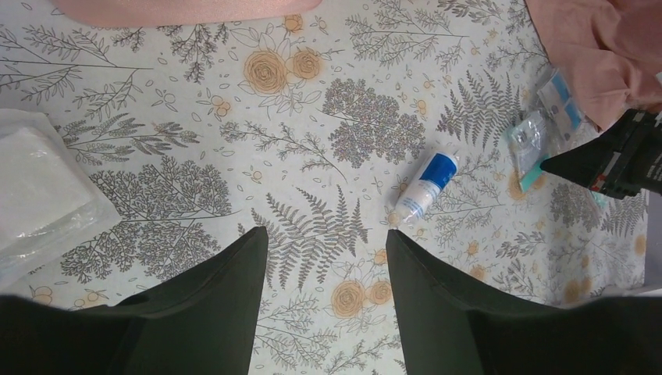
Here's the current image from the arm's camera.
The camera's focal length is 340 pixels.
In 3D, how far are the fingertips from the white bottle?

9.4 inches

